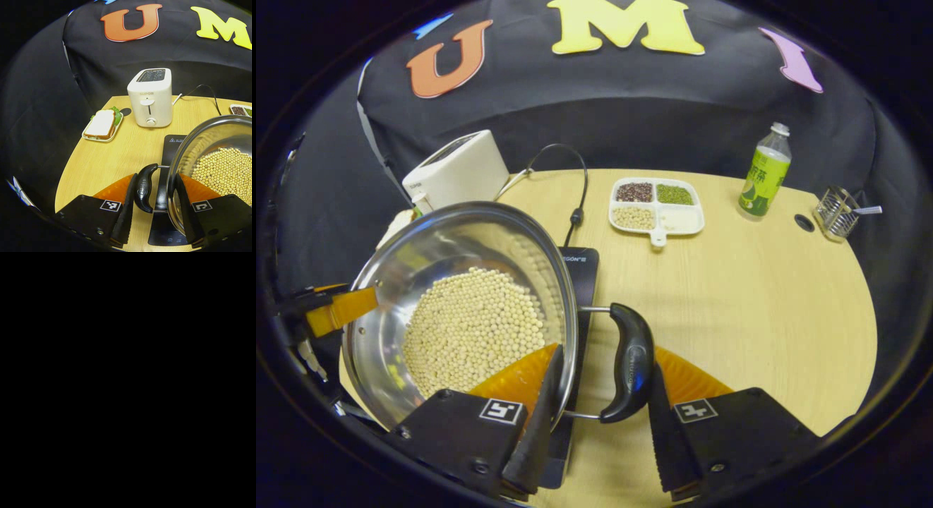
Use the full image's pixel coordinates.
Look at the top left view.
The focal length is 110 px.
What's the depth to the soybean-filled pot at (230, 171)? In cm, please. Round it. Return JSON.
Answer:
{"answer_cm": 12}
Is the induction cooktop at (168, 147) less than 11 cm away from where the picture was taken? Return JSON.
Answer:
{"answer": false}
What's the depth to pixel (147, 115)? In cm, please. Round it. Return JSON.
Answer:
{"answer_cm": 32}
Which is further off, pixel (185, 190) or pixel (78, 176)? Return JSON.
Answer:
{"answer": "pixel (78, 176)"}
